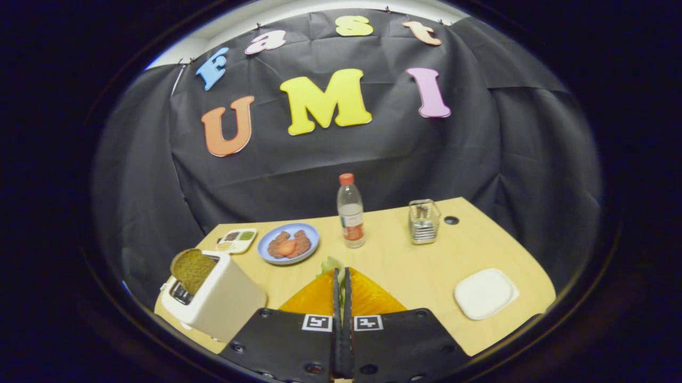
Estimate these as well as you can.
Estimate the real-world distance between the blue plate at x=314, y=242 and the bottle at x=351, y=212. 0.172 m
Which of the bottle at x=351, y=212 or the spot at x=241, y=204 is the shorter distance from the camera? the bottle at x=351, y=212
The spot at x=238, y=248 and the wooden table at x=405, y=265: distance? 0.539 m
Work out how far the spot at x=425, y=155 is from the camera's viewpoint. 0.712 m
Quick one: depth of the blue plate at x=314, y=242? 0.500 m
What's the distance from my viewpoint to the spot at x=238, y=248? 0.490 m
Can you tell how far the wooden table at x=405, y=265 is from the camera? 0.372 m
